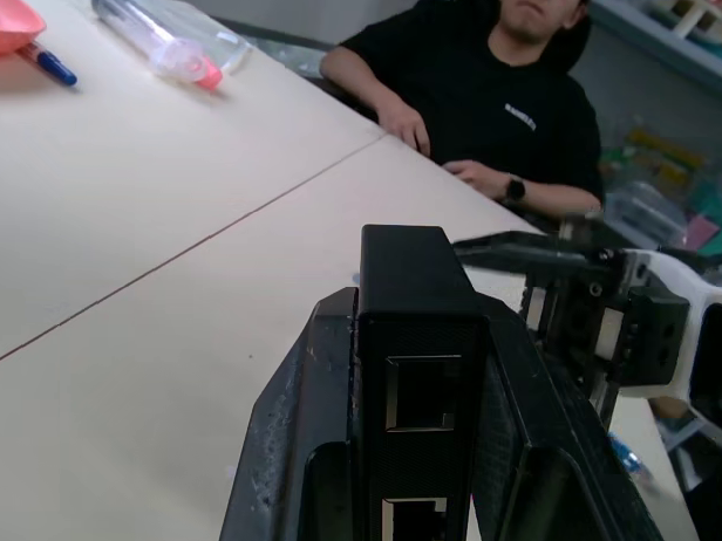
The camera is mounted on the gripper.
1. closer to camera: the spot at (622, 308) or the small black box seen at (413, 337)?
the small black box seen at (413, 337)
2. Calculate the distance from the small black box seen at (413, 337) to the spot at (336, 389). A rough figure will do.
14 millimetres
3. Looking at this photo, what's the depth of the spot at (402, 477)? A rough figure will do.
76 millimetres
